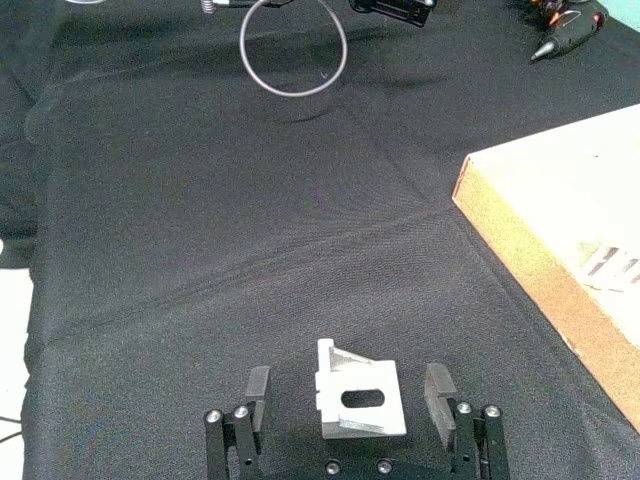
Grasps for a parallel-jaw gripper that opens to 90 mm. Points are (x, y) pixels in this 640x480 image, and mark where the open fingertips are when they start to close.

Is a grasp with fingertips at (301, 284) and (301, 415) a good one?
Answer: No

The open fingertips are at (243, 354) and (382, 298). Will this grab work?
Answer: No

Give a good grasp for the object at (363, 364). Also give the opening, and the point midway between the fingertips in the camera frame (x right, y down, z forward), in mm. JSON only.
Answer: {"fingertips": [[267, 427], [418, 362]], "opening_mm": 79, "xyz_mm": [13, 73, 188]}

